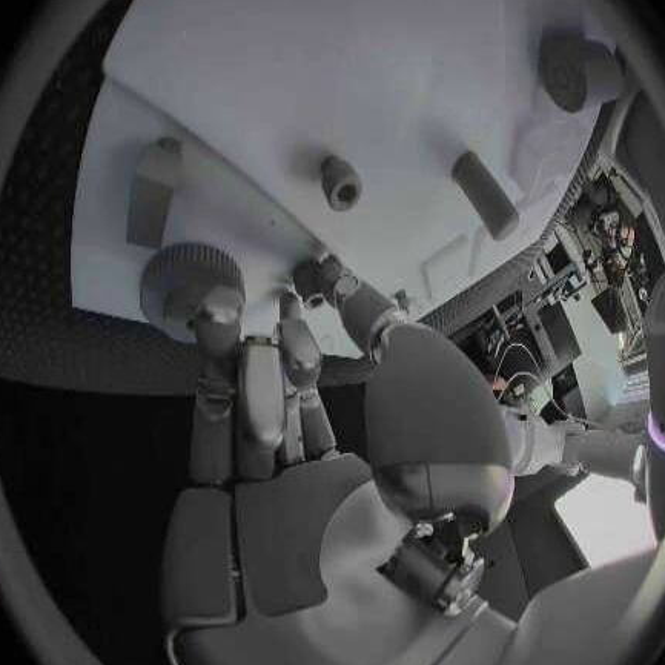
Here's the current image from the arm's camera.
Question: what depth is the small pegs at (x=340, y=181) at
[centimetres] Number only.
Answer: 6.1

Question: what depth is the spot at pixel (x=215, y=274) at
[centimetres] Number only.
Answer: 9.3

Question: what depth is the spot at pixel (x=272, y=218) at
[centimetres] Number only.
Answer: 9.5

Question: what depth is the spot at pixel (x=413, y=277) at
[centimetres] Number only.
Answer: 20.0

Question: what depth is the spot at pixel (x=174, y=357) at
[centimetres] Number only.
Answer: 16.5

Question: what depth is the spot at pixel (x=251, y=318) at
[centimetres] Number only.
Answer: 16.0

